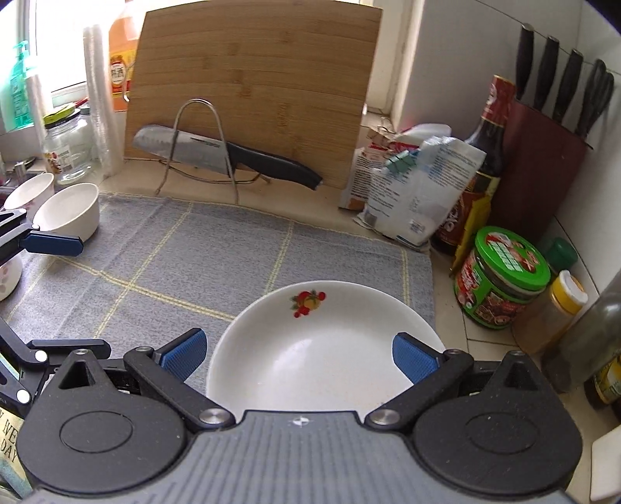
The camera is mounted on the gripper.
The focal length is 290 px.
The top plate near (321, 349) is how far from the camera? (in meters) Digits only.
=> 0.231
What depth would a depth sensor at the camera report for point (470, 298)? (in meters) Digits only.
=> 0.278
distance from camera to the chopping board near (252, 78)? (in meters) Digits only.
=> 0.304
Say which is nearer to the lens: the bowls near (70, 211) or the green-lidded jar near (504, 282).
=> green-lidded jar
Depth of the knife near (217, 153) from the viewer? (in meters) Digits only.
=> 0.344
